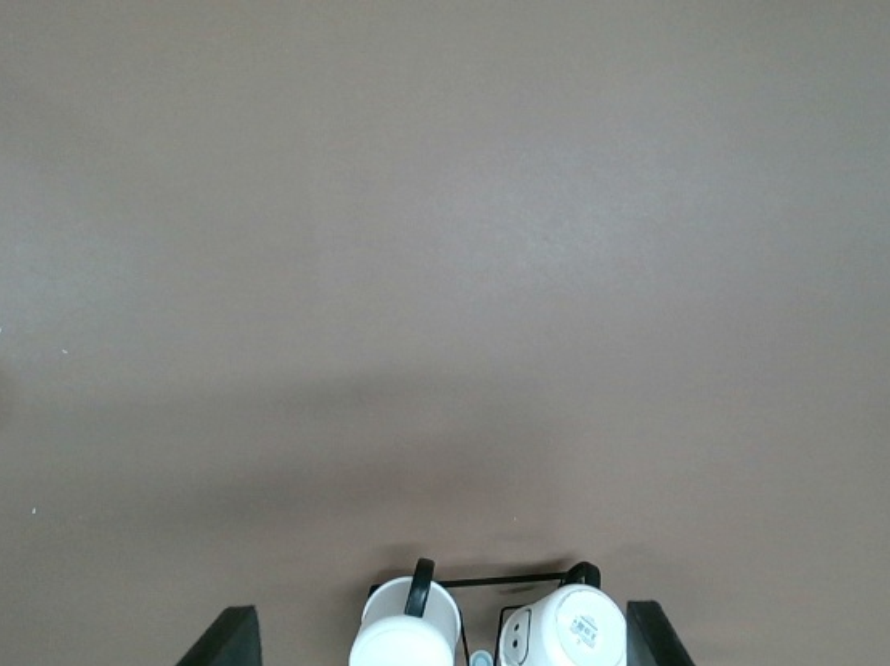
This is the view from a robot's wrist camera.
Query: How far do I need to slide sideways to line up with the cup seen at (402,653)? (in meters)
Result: 0.056 meters left.
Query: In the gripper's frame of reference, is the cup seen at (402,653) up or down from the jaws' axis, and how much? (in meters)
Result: 0.204 meters down.
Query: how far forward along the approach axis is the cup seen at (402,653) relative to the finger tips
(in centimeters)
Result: 33.5 centimeters.
